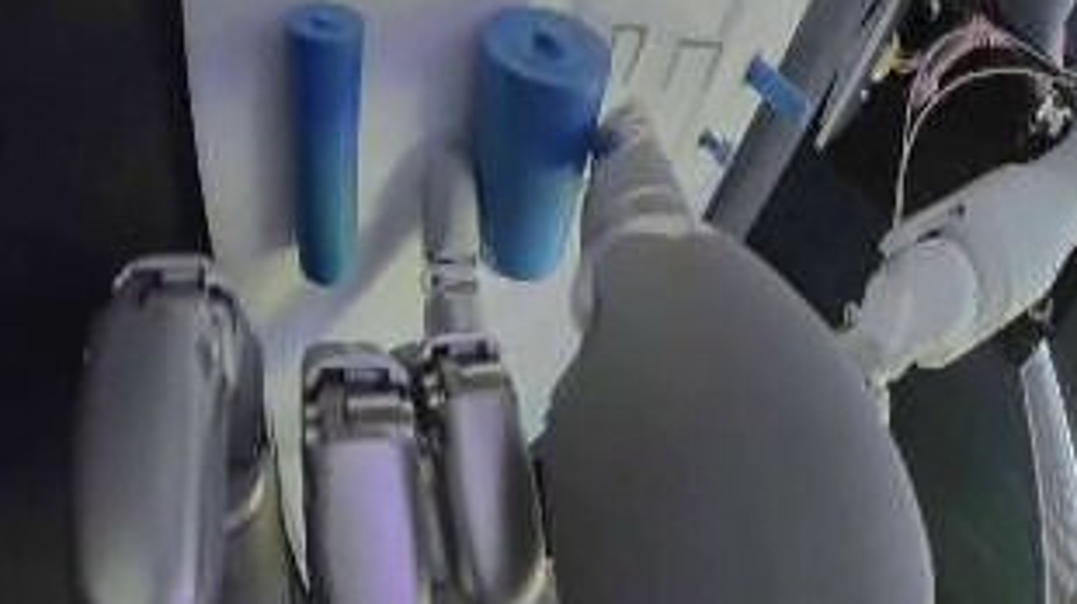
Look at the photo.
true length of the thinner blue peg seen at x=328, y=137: 4.9 centimetres
